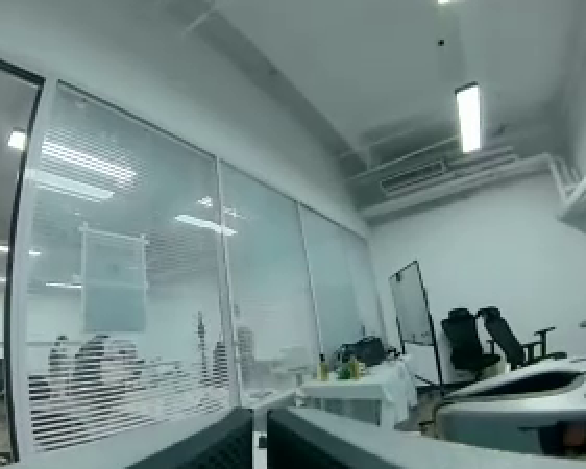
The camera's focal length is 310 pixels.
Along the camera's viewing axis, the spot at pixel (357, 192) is 4.40 metres out.
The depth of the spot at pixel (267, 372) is 1.91 metres.
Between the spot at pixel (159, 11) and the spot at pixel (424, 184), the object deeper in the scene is the spot at pixel (424, 184).
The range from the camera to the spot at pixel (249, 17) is 2.05 metres.
